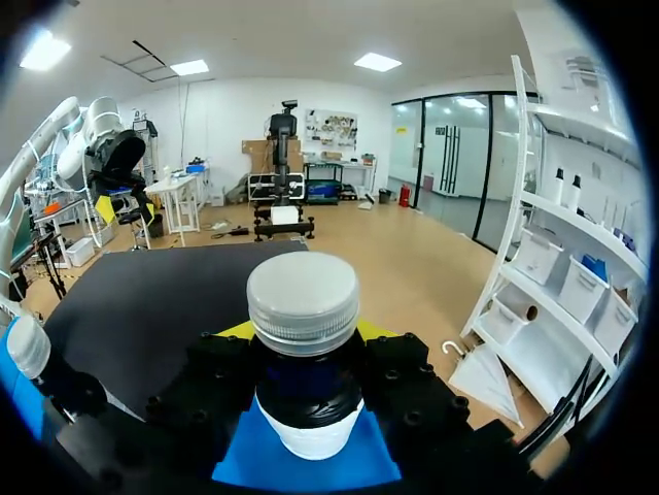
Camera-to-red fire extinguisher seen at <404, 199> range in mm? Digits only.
4093
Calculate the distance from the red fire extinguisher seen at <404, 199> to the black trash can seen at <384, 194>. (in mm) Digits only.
417
